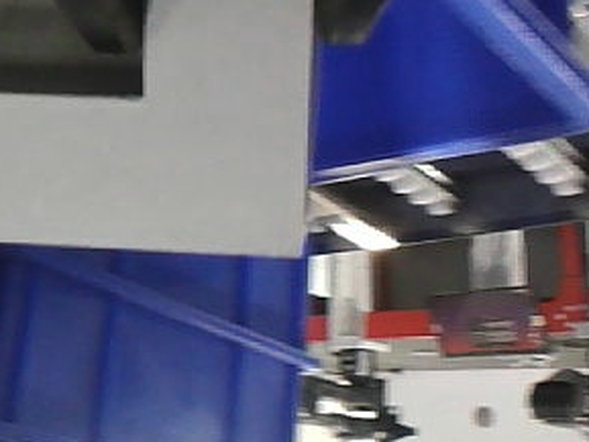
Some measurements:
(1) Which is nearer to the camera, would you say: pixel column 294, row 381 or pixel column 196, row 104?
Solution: Pixel column 196, row 104.
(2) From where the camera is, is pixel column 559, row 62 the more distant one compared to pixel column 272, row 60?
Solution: Yes.
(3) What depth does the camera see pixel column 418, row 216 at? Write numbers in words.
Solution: One hundred thirty-one centimetres.
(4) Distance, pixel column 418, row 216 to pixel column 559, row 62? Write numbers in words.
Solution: Eighty-one centimetres.
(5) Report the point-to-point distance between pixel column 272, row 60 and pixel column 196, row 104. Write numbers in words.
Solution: One centimetre.
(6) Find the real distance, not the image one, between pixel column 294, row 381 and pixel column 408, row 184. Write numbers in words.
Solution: Twenty-nine centimetres.
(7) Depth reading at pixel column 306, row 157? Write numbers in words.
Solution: Twelve centimetres.
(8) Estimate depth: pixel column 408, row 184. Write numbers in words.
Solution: One hundred twenty-four centimetres.
